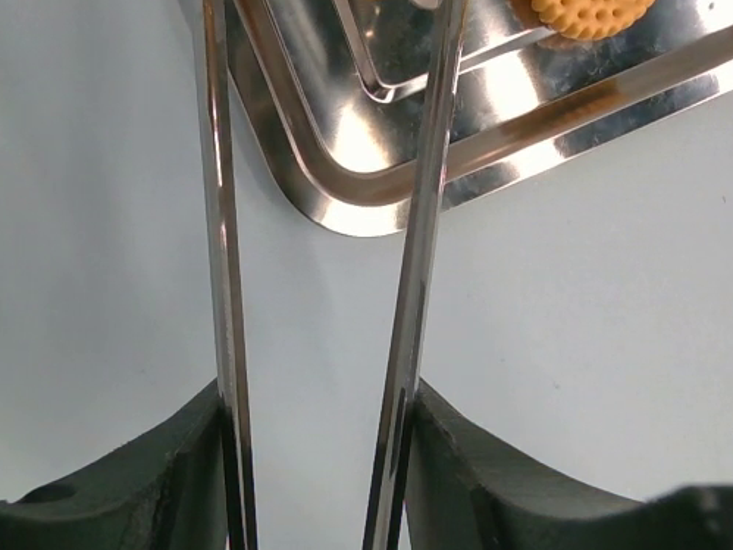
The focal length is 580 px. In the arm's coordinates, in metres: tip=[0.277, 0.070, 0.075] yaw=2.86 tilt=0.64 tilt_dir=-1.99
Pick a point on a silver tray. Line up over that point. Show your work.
Silver tray: pixel (328, 65)
Spot straight below the gripper: (302, 324)
Error right in the image ≈ 0.010 m
Error up in the image ≈ 0.089 m
Image right, in the arm's axes = (cos(yaw), sin(yaw)) = (cos(2.86), sin(2.86)) = (-0.961, 0.278)
Image up, in the arm's axes = (-sin(yaw), cos(yaw)) = (-0.278, -0.961)
Move = error right * image right + error up * image up = 0.010 * (-0.961, 0.278) + 0.089 * (-0.278, -0.961) = (-0.034, -0.083) m
Goal = tip + move = (0.277, 0.070) + (-0.034, -0.083) = (0.243, -0.013) m
Length of the move = sqrt((-0.034)^2 + (-0.083)^2) = 0.090 m
Already lined up (within 0.02 m)? 0.090 >= 0.02, so no
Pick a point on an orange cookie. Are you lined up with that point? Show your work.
Orange cookie: pixel (589, 0)
Spot straight below the gripper: (302, 324)
Error right in the image ≈ 0.093 m
Error up in the image ≈ 0.108 m
Image right, in the arm's axes = (cos(yaw), sin(yaw)) = (cos(2.86), sin(2.86)) = (-0.961, 0.278)
Image up, in the arm's axes = (-sin(yaw), cos(yaw)) = (-0.278, -0.961)
Move = error right * image right + error up * image up = 0.093 * (-0.961, 0.278) + 0.108 * (-0.278, -0.961) = (-0.119, -0.078) m
Goal = tip + move = (0.277, 0.070) + (-0.119, -0.078) = (0.158, -0.008) m
Length of the move = sqrt((-0.119)^2 + (-0.078)^2) = 0.142 m
Lined up (within 0.02 m)? 0.142 >= 0.02, so no
